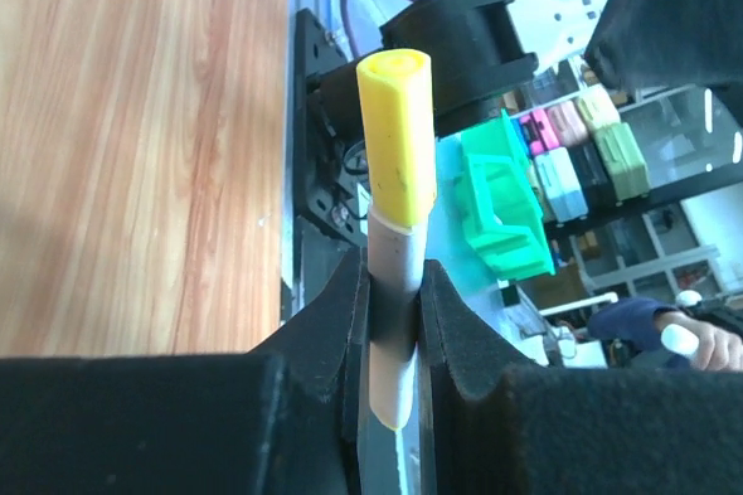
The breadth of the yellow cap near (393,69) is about 0.012 m.
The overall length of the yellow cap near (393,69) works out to 0.032 m.
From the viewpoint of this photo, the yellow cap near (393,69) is 0.086 m away.
